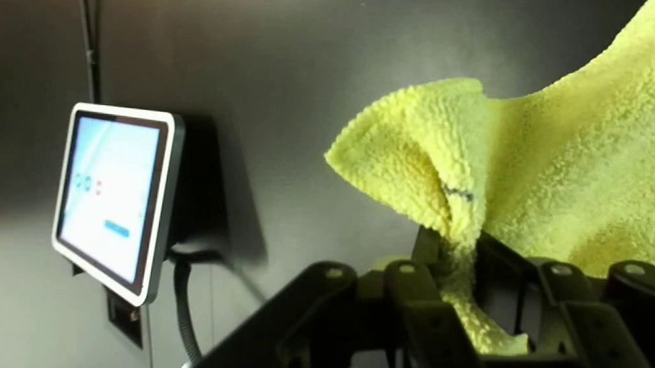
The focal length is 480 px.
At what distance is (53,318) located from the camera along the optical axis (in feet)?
3.402

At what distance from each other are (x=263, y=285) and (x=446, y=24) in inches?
12.04

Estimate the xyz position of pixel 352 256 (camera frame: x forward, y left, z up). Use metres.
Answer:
(0.377, -0.020, -0.057)

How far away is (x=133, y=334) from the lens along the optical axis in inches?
29.07

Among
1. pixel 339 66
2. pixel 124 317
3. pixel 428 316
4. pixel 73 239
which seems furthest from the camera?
pixel 124 317

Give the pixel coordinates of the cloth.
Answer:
(646, 154)

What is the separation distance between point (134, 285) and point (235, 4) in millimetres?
296

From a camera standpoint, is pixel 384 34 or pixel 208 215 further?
pixel 208 215

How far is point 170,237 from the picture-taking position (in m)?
0.603

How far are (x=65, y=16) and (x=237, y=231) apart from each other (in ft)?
1.566

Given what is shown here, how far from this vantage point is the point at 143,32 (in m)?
0.566

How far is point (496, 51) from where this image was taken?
10.33 inches

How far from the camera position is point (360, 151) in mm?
160

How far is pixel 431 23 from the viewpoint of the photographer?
290mm

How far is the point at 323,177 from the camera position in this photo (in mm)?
386

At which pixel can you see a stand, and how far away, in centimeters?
[112, 198], 56.2 centimeters

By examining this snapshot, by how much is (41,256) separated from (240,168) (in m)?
0.765

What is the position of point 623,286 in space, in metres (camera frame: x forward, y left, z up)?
(0.113, -0.072, -0.025)

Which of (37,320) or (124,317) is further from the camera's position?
(37,320)
